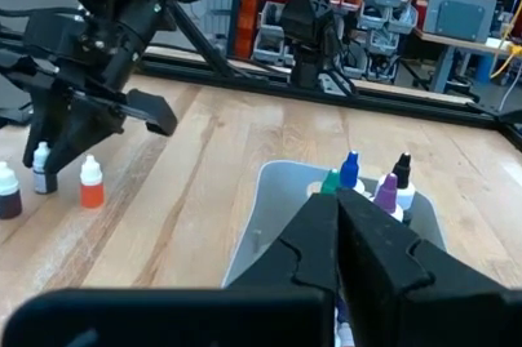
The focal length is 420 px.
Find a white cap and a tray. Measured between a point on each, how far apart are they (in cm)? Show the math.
White cap: pixel (5, 182), depth ≈ 33.5 cm
Tray: pixel (287, 176), depth ≈ 33.8 cm
Offset across the image ≈ 22.7 cm
Depth offset = 33.8 − 33.5 = 0.3 cm
Distance = √(offset across the image² + depth offset²) = √(22.7² + 0.3²) = 22.7 cm
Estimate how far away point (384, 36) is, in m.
2.185
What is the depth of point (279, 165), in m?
0.333
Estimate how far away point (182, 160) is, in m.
0.479
